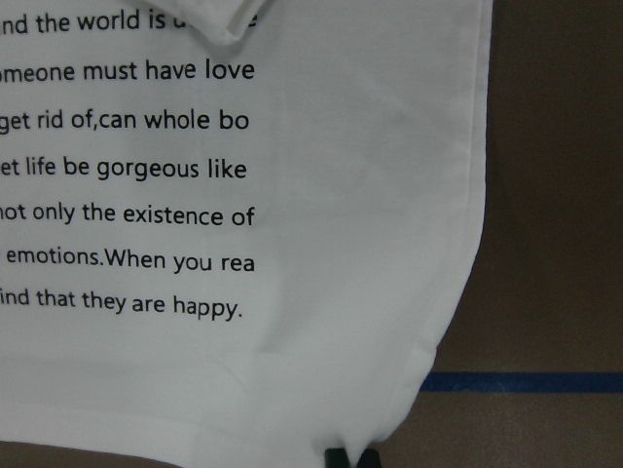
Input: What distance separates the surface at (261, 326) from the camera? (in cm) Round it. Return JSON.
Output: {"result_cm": 22}
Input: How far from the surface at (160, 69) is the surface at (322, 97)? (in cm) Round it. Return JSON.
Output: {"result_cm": 8}
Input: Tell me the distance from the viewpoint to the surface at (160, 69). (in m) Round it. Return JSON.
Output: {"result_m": 0.21}
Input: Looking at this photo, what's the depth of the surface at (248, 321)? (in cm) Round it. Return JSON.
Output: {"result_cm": 22}
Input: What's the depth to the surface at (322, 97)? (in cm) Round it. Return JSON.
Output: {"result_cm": 20}
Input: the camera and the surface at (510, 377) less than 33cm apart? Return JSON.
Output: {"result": true}
